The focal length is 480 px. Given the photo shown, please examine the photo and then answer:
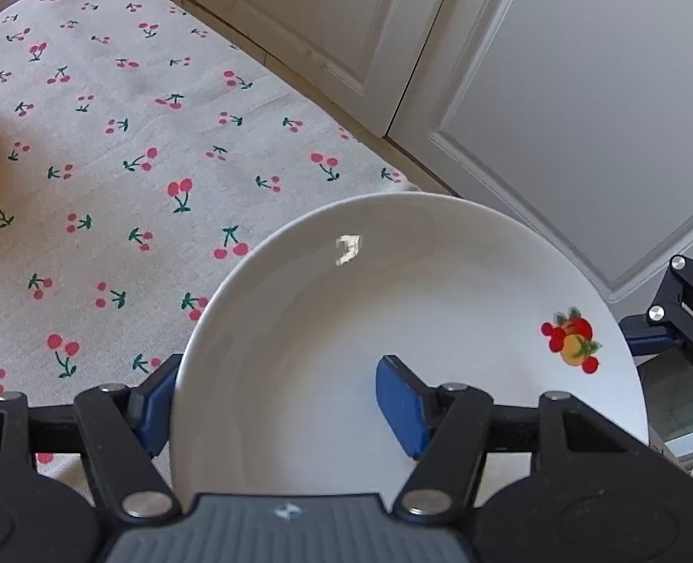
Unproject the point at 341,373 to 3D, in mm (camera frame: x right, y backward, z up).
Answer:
(-1, -158, -31)

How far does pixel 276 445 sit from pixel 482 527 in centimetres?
9.3

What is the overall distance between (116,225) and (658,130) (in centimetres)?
65.1

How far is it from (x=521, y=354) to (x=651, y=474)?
0.121 m

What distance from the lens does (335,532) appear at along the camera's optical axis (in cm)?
5.8

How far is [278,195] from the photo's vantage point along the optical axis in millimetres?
216

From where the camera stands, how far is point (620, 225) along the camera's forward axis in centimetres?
65.7

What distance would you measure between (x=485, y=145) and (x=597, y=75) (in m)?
0.244

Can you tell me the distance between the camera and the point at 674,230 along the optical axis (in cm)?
59.1

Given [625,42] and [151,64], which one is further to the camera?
[625,42]

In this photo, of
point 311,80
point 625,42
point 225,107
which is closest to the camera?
point 225,107

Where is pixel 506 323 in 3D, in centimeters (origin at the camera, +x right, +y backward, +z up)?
(6.5, -18.4, -1.7)

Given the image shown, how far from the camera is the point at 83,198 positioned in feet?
0.615

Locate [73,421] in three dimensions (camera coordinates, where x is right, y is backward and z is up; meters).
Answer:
(-0.055, -0.083, -0.030)

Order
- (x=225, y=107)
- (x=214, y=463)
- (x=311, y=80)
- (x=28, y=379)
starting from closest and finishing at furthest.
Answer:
(x=214, y=463), (x=28, y=379), (x=225, y=107), (x=311, y=80)

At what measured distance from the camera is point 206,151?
8.46 inches

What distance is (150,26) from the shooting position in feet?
0.833

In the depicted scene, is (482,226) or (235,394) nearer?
(235,394)

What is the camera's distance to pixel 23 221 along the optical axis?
6.85 inches

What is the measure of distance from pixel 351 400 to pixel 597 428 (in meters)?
0.088

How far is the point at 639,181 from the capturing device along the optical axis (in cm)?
59.0

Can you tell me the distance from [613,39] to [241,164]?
1.793 feet

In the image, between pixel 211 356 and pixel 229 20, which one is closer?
pixel 211 356
